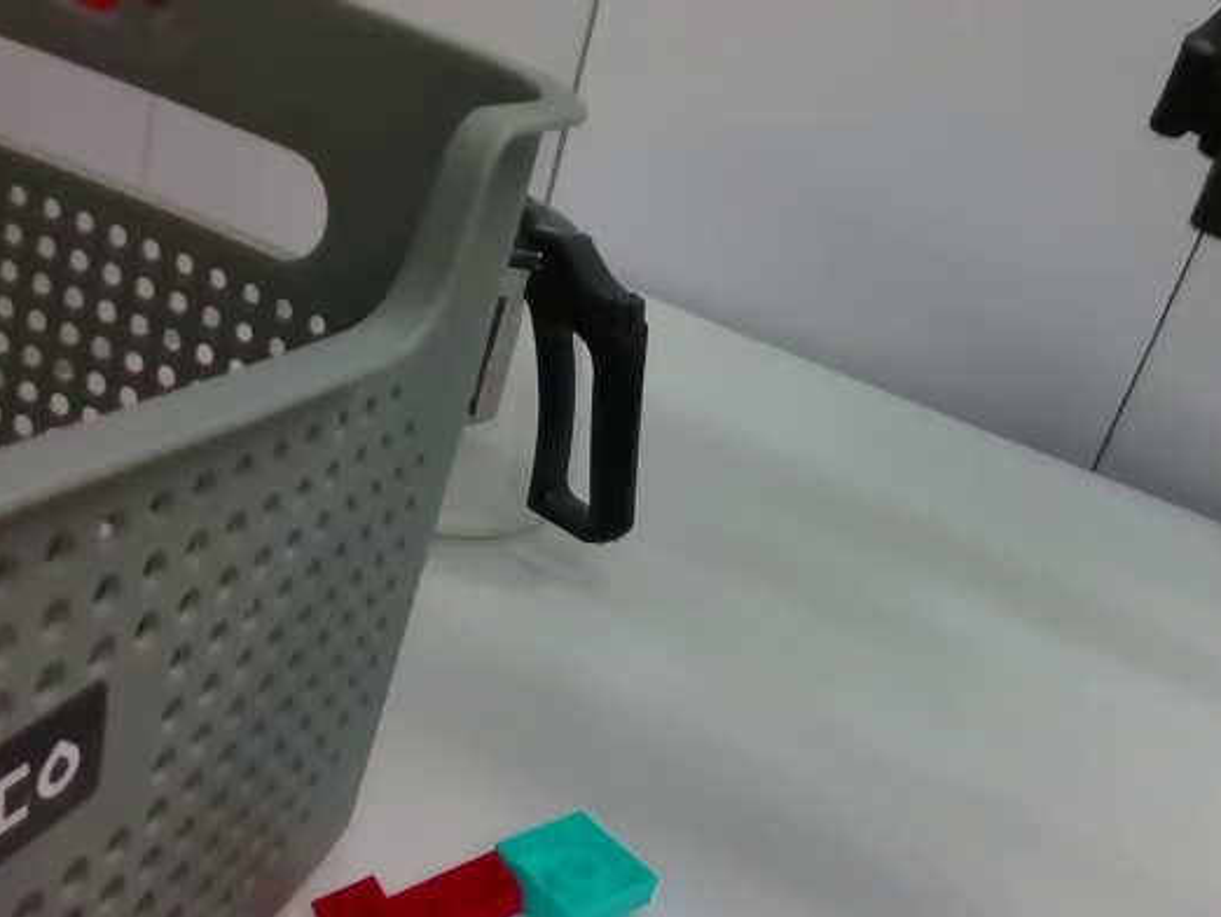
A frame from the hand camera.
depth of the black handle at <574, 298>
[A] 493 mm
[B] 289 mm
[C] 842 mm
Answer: A
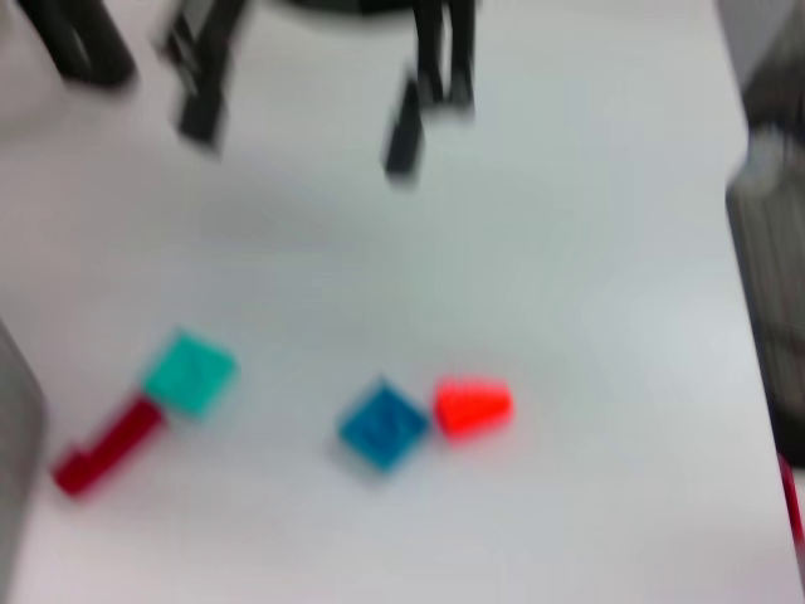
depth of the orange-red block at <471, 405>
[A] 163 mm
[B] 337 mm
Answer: B
